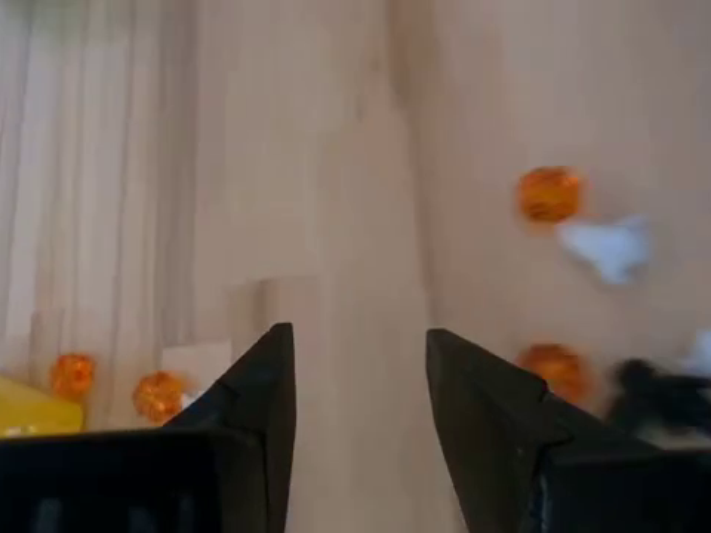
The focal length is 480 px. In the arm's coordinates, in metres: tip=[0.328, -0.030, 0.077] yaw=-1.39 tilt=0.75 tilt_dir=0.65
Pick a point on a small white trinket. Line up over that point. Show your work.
Small white trinket: at (612, 245)
Going straight down, the gripper lands at: (453, 380)
Offset right in the picture: about 0.057 m
Offset up in the picture: about 0.041 m
Picture right, in the arm's axes = (cos(yaw), sin(yaw)) = (cos(-1.39), sin(-1.39)) = (0.180, -0.984)
Picture up, in the arm's axes = (-sin(yaw), cos(yaw)) = (0.984, 0.180)
Move = offset right * picture right + offset up * picture up = 0.057 * (0.180, -0.984) + 0.041 * (0.984, 0.180) = (0.051, -0.049) m
Goal = tip + move = (0.328, -0.030) + (0.051, -0.049) = (0.379, -0.079) m
Length of the move = sqrt(0.051^2 + (-0.049)^2) = 0.071 m
Lined up to begin with (within 0.02 m)? 0.071 >= 0.02, so no
